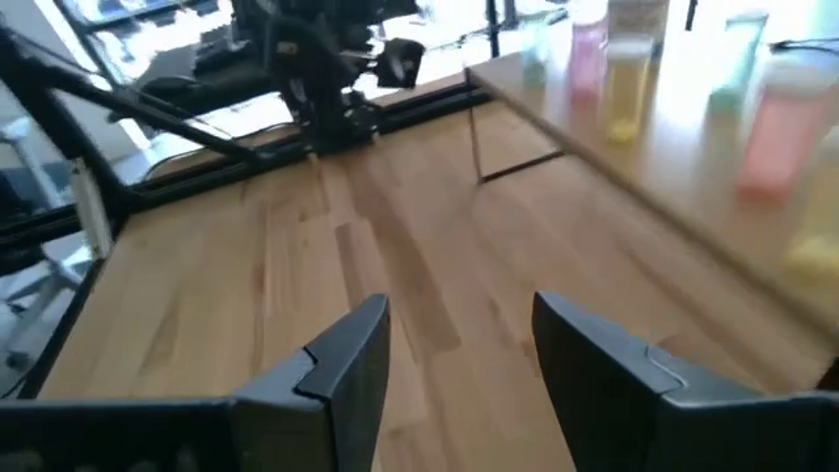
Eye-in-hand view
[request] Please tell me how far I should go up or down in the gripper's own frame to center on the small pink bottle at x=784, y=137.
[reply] up 1.1 inches
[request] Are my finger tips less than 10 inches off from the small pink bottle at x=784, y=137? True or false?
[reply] true
